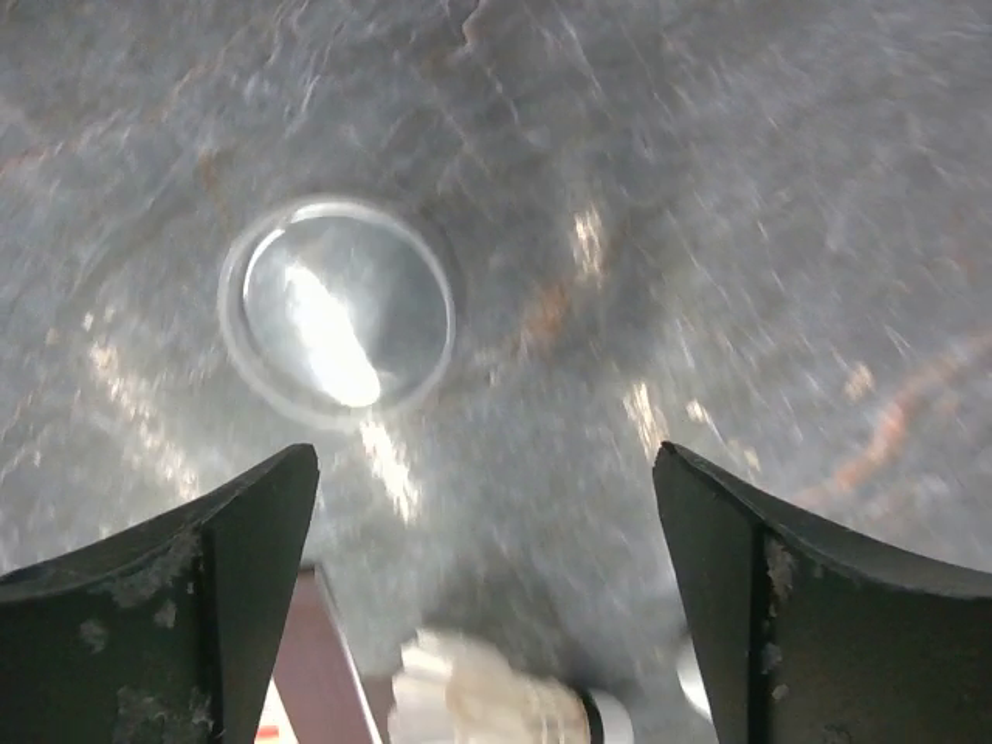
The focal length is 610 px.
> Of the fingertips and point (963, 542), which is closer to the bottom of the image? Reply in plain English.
Point (963, 542) is nearer the bottom of the image than the fingertips.
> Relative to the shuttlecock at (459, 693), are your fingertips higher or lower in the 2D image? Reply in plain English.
The fingertips are higher in the 2D image.
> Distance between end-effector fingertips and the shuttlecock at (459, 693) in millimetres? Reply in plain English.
Straight-line range from the fingertips to the shuttlecock at (459, 693): 90 millimetres.
